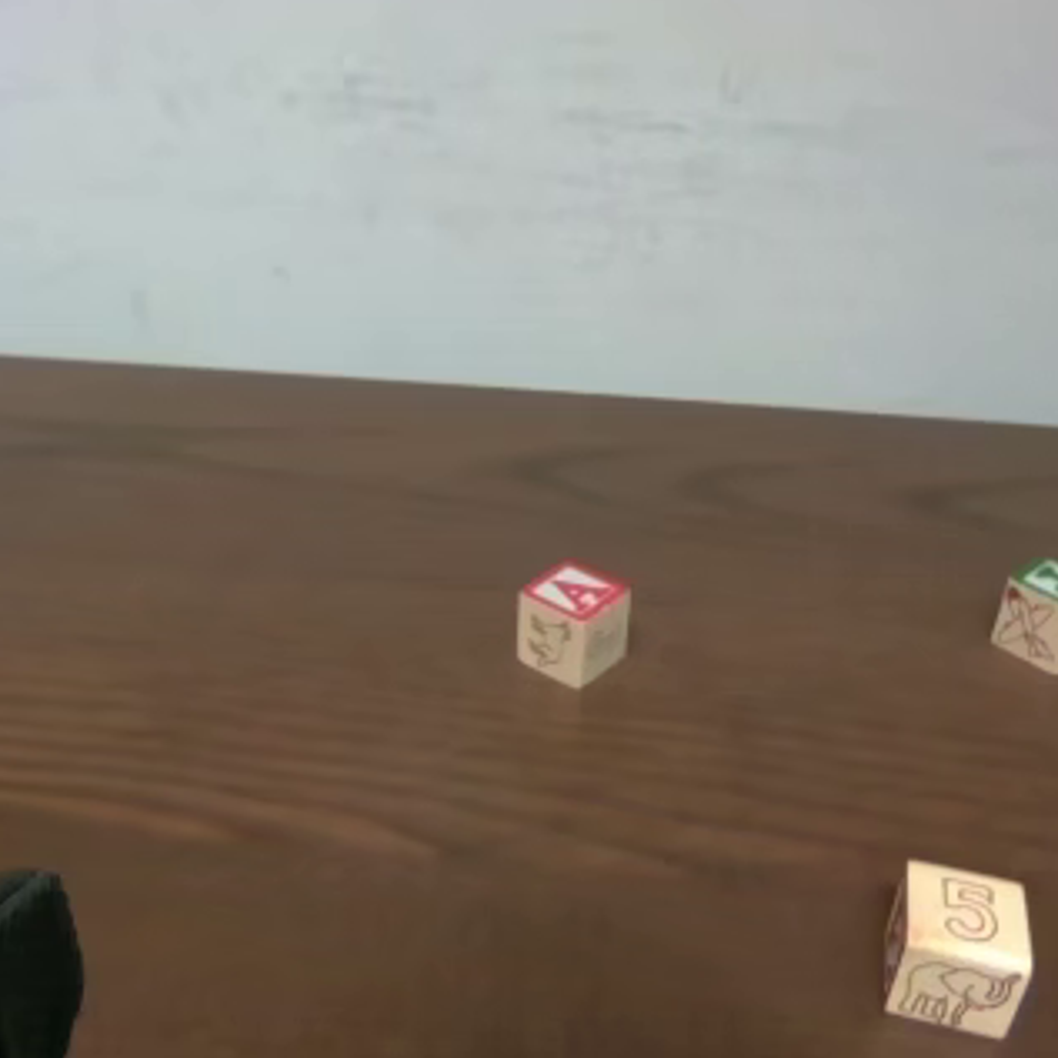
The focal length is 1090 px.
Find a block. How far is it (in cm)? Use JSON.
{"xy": [962, 926], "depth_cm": 27.1}
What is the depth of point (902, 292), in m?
0.616
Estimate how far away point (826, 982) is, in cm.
28.8
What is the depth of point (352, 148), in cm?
59.3
